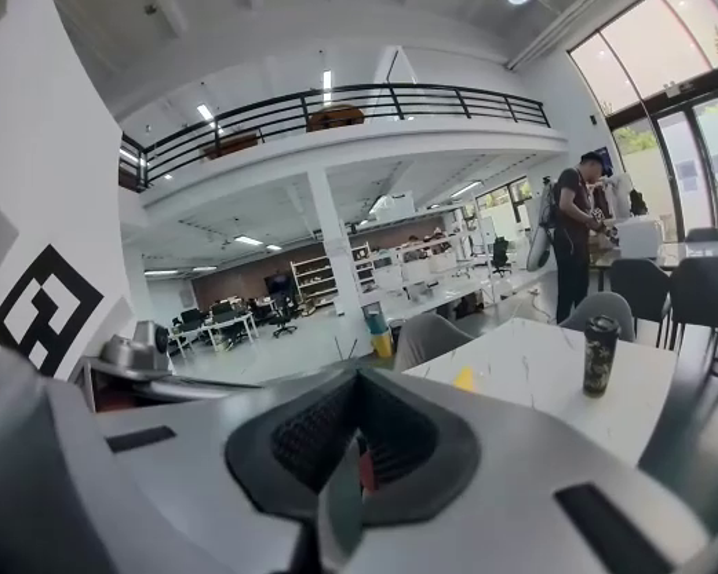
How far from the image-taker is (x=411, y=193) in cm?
249.8

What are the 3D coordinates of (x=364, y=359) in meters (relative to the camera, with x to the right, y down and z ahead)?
(0.067, 0.878, 2.449)

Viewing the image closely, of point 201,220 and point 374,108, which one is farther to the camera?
point 201,220

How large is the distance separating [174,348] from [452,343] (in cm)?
802.6

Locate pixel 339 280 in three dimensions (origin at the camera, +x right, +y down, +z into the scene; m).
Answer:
(-0.226, -0.080, 2.436)

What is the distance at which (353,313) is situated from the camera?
247.7 centimetres

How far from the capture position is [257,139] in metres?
2.339

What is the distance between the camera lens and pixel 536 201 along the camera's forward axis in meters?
3.693

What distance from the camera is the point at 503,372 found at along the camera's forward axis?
22.75 inches

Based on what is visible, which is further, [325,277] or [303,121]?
[325,277]

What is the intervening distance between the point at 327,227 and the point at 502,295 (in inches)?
125.67

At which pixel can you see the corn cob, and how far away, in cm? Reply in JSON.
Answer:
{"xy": [462, 379], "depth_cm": 58.8}

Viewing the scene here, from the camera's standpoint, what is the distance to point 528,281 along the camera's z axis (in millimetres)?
3499

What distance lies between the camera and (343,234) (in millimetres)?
2379

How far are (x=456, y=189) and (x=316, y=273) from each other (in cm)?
467.8

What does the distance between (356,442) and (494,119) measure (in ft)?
14.367

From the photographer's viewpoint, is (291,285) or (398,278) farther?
(291,285)

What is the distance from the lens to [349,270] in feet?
7.981
